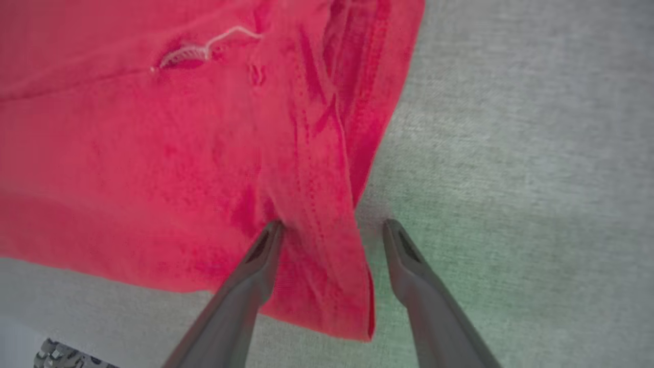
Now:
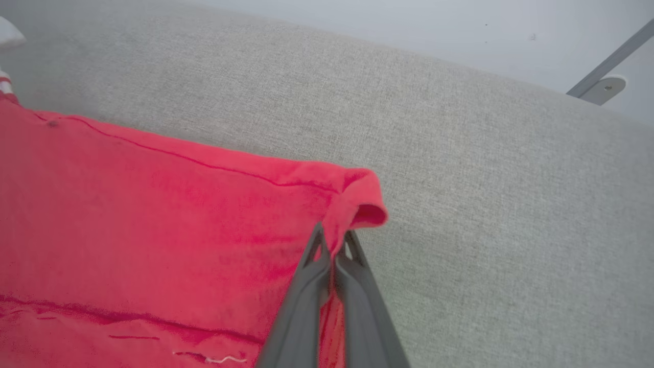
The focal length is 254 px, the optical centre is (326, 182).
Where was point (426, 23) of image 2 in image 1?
out of view
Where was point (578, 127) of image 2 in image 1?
out of view
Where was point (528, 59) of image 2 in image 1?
out of view
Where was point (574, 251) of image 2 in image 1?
out of view
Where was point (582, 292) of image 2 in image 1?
out of view
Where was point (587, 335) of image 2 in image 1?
out of view
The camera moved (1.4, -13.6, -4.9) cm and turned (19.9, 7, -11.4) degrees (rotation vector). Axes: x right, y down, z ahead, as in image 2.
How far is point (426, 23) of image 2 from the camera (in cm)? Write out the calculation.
In image 1: out of view, so can't triangulate
Depth ≈ 36.3 cm
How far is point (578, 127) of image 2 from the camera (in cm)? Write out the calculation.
In image 1: out of view, so can't triangulate
Depth ≈ 23.7 cm
